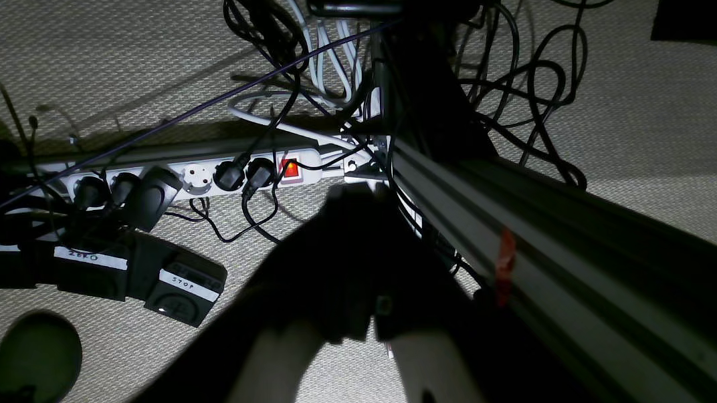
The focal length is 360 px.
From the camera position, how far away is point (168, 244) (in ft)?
1.880

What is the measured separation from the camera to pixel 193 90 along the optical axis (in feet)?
1.670

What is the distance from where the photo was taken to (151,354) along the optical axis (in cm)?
63.8

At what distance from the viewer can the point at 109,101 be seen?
19.63 inches

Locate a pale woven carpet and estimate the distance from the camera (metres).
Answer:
(121, 41), 0.481 metres

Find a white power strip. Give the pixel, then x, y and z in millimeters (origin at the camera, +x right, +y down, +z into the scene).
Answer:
(200, 175), at (-204, -33, 470)

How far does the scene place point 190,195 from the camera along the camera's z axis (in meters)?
0.482

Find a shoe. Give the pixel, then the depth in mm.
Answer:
(27, 369), 561 mm

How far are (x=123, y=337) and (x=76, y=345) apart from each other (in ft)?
0.246

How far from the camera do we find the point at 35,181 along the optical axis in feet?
1.533

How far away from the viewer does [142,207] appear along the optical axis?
0.447 metres

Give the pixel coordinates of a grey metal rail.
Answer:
(556,254)

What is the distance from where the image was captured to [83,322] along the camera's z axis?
1.956 ft

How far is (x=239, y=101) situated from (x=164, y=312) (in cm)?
36.5

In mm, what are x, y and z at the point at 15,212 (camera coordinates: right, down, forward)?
(-461, 16, 478)

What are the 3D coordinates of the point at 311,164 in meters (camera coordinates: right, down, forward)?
(-0.064, -0.049, 0.491)

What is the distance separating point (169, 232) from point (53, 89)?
244mm

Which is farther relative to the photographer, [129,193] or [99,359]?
[99,359]

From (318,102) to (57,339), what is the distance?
579mm
